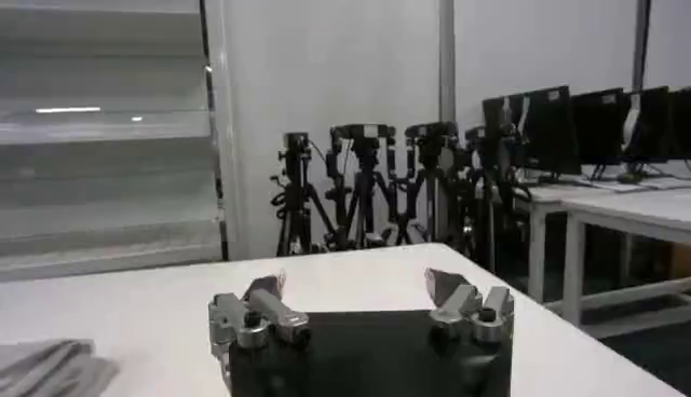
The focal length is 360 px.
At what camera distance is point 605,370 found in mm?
336

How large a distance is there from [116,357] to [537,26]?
2.296 meters

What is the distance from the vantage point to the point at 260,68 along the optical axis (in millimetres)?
1599

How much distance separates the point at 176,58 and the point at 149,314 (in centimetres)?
118.5

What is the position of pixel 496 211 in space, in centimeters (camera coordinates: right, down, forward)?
(58.3, 2.6, 142.4)

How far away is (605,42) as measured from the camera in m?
2.035

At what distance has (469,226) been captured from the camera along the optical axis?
4.252 feet

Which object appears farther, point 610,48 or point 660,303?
point 610,48

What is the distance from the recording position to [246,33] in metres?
1.565

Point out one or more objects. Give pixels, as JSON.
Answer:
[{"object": "shirt", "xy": [48, 366]}]

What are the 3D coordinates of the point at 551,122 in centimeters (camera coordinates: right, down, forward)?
(82.0, -33.8, 144.7)

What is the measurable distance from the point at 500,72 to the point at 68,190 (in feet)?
6.726

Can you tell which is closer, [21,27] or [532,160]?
[21,27]

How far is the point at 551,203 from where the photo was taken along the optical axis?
1297 mm

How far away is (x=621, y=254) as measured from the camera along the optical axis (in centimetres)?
190.0

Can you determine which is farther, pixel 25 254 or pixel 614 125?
pixel 614 125

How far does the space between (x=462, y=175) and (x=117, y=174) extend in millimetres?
1320

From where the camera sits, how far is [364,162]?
52.13 inches
